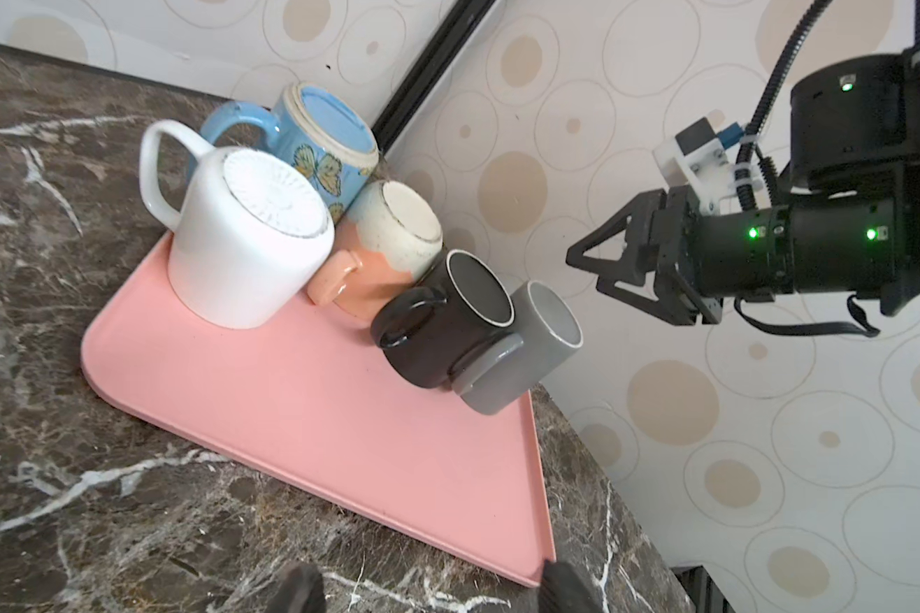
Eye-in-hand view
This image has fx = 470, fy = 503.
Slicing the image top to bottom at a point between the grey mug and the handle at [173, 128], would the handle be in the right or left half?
Left

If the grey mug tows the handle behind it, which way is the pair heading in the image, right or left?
Right

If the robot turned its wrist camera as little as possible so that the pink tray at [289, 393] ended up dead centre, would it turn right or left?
Left

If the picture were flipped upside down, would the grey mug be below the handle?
No

